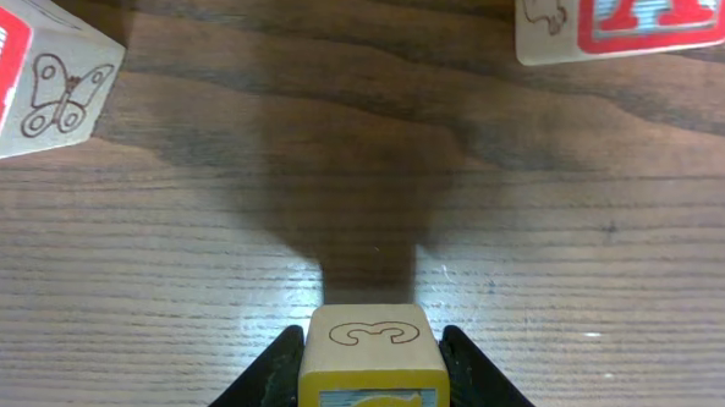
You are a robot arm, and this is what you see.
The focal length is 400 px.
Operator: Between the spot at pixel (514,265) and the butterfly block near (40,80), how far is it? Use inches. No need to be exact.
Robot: 5 inches.
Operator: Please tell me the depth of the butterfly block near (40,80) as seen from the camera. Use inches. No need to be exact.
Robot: 3 inches.
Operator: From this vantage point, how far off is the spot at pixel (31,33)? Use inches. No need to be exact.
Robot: 3 inches.
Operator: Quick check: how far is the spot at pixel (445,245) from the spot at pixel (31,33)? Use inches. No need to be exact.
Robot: 4 inches.
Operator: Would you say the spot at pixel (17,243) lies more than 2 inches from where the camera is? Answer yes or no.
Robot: Yes.
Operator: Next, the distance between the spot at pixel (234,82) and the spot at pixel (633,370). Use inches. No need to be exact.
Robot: 6 inches.
